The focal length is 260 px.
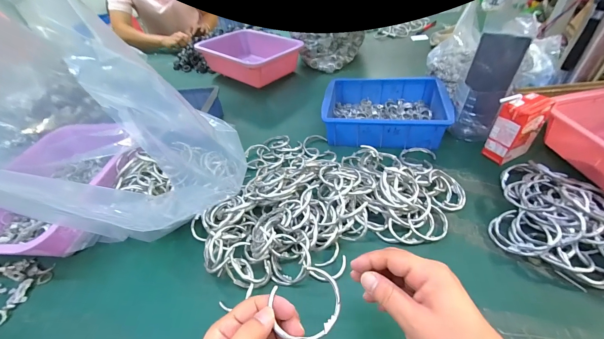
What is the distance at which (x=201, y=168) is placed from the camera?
0.436m

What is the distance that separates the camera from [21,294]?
37.8 cm

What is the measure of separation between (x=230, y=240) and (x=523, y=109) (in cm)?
49.8

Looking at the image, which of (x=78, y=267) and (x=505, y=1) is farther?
(x=505, y=1)

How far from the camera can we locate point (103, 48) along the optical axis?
78.8cm

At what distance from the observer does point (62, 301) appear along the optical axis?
0.368 m

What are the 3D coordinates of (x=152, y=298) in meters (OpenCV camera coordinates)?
(-0.209, 0.182, 0.363)

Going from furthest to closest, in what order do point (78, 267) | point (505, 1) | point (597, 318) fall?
1. point (505, 1)
2. point (78, 267)
3. point (597, 318)

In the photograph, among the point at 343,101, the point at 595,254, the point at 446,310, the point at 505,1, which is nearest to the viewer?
the point at 446,310

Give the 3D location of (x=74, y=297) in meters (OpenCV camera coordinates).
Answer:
(-0.325, 0.183, 0.370)

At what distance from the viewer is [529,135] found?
1.447 feet

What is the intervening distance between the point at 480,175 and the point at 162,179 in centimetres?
54.4

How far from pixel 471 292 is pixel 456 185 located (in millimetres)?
169

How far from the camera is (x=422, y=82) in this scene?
57.8cm

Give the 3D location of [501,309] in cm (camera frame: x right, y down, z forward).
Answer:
(23.6, 16.6, 30.7)

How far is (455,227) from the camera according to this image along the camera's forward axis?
393 mm

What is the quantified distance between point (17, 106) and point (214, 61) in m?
0.471

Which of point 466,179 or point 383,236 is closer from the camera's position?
point 383,236

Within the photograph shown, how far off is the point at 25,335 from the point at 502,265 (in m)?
0.635

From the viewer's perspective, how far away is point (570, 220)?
34.0 centimetres

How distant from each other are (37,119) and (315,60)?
0.694 m

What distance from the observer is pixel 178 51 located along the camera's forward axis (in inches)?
39.86

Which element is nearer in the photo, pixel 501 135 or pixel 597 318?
pixel 597 318
